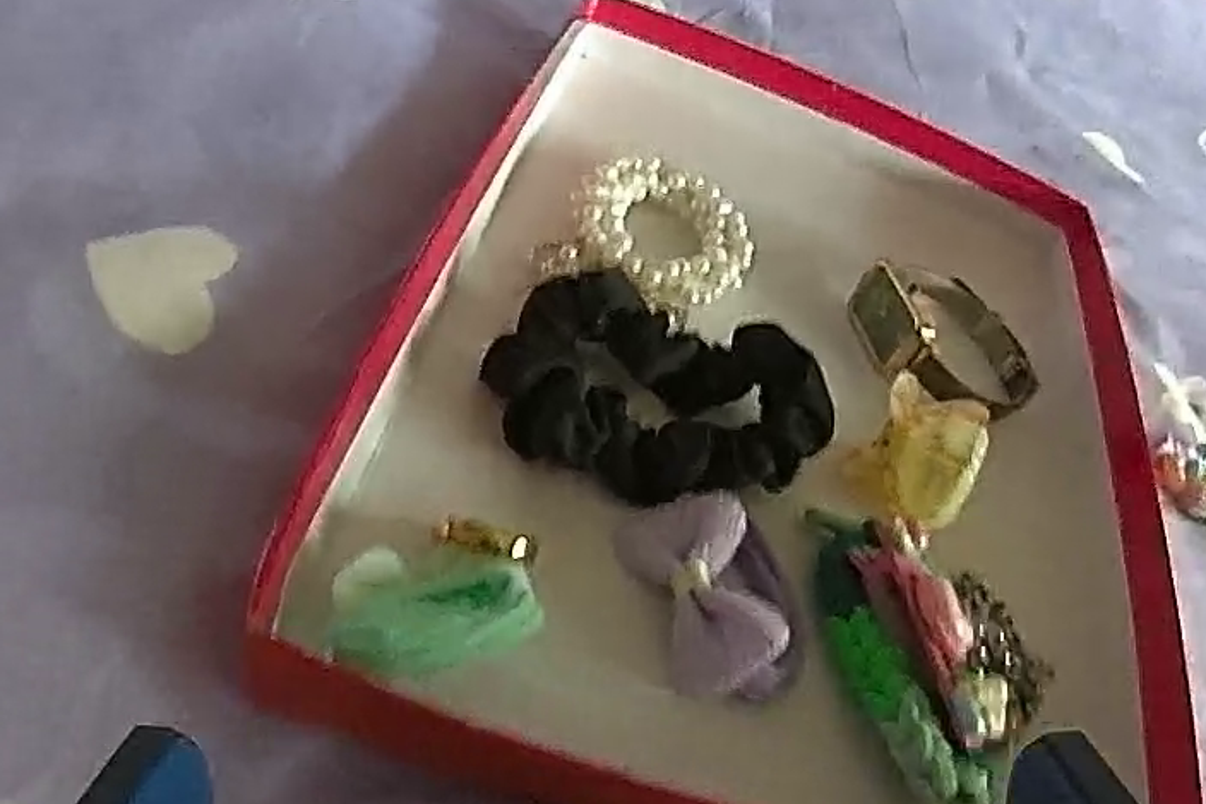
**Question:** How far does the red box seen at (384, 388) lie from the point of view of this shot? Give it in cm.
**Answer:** about 23.4 centimeters

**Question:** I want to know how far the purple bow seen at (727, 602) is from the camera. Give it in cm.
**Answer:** about 22.2 centimeters

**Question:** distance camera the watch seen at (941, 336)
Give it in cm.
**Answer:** about 33.3 centimeters

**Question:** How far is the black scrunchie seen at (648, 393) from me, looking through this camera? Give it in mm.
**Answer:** about 270 millimeters

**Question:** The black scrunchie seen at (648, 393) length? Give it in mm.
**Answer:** about 84 millimeters

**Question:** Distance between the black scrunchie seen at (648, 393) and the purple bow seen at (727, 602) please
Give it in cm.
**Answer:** about 6.8 centimeters

